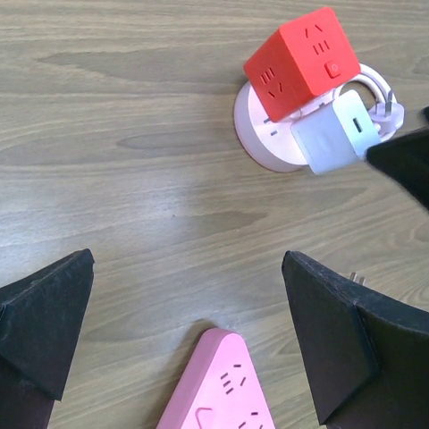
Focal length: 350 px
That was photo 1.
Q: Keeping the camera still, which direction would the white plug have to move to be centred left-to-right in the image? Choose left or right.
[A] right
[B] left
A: B
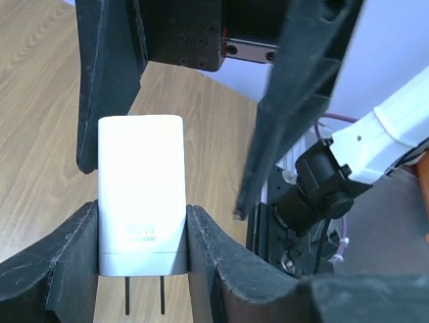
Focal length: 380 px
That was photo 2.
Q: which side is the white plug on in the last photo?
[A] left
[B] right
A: A
